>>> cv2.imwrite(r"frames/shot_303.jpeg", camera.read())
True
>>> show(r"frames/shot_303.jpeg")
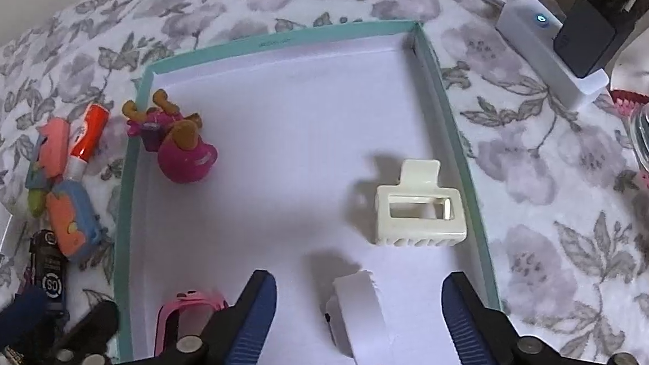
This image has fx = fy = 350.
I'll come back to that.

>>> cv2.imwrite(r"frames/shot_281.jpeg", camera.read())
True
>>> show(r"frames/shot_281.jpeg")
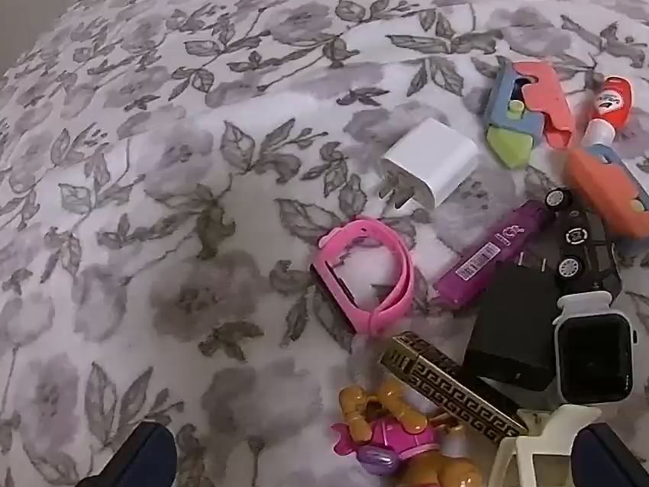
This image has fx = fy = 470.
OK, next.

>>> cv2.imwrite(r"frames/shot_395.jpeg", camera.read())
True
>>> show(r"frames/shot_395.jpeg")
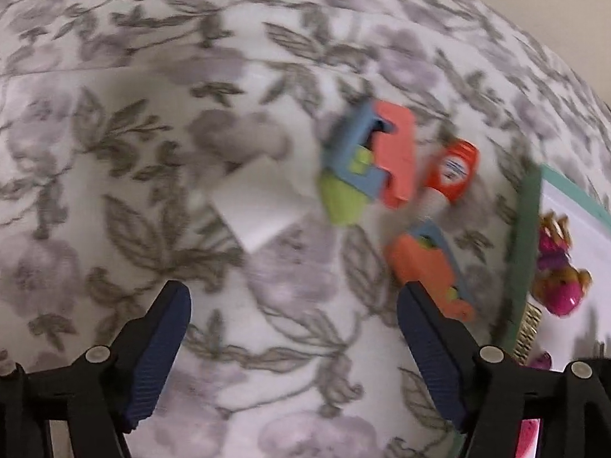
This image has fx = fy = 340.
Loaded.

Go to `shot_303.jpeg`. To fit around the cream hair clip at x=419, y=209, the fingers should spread 0.052 metres.
